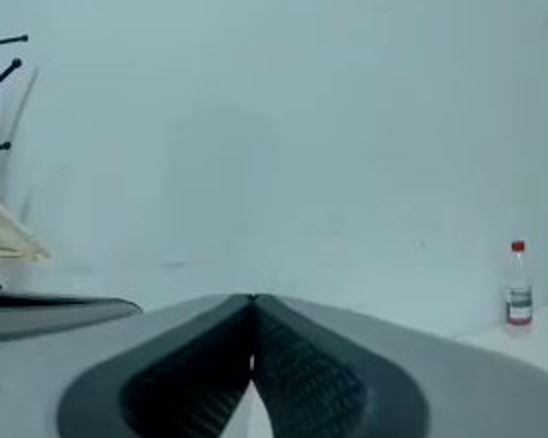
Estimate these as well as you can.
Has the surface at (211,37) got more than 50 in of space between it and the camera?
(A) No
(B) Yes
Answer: A
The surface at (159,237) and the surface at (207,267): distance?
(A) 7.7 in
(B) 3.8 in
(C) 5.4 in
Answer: C
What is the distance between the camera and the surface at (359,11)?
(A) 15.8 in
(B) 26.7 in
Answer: B
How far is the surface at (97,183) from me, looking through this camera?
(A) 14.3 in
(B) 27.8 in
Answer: B
